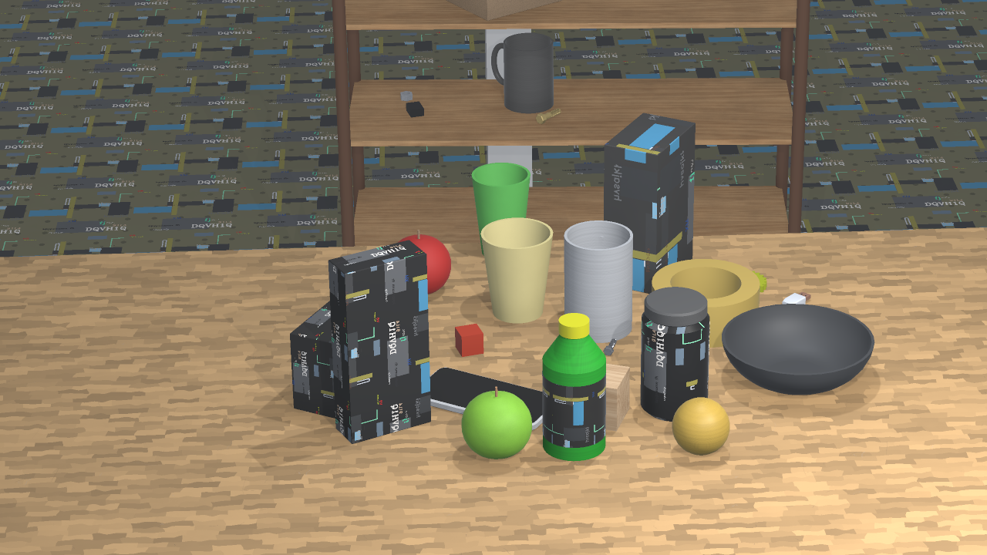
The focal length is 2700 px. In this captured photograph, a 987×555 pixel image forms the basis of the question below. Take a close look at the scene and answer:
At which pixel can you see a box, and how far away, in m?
(652, 191), 2.912 m

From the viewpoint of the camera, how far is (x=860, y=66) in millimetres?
5804

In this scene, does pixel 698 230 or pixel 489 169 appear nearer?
pixel 489 169

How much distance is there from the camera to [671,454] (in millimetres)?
2658

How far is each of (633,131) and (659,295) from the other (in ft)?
1.013

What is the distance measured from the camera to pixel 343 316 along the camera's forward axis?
2626mm

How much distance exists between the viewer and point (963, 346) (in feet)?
9.352

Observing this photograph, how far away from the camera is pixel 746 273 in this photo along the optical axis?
290.4 cm

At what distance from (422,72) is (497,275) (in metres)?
2.962

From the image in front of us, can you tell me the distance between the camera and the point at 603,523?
8.347 feet

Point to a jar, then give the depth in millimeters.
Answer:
[674, 350], 2672 millimeters

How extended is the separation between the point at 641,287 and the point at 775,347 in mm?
201

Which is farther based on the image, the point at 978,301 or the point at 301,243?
the point at 301,243

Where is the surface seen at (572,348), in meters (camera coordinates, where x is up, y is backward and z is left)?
(-0.068, -2.608, -0.076)

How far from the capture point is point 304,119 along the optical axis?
558.6cm

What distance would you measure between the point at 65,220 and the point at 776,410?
8.796 feet

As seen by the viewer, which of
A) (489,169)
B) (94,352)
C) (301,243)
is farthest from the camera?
(301,243)

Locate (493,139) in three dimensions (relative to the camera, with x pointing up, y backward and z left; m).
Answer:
(0.228, -4.441, 0.001)

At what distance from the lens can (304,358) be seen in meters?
2.716
